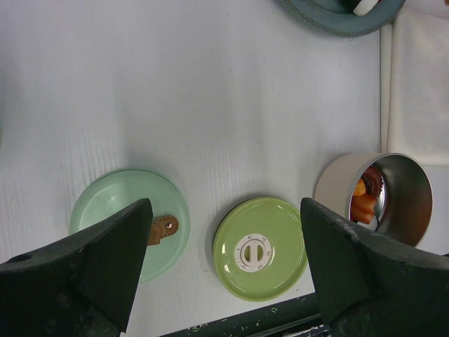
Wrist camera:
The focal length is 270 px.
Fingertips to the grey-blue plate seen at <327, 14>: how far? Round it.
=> 27 cm
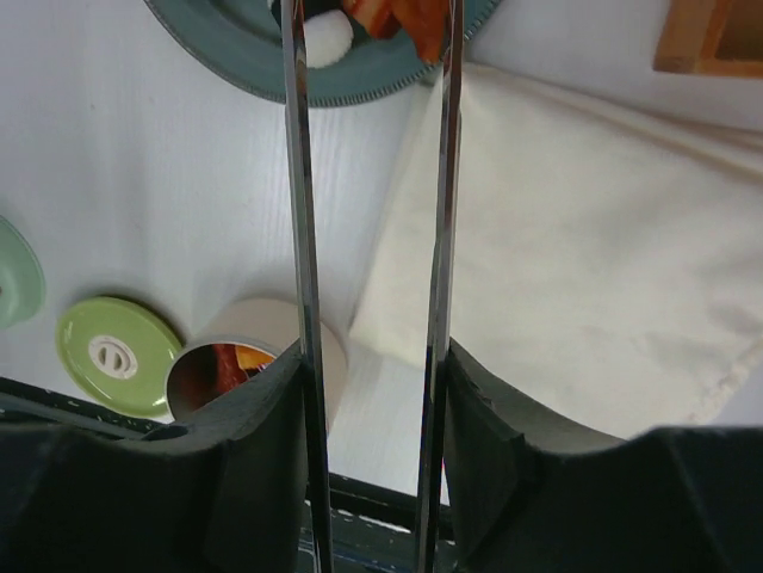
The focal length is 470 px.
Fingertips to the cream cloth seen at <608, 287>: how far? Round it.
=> 18 cm
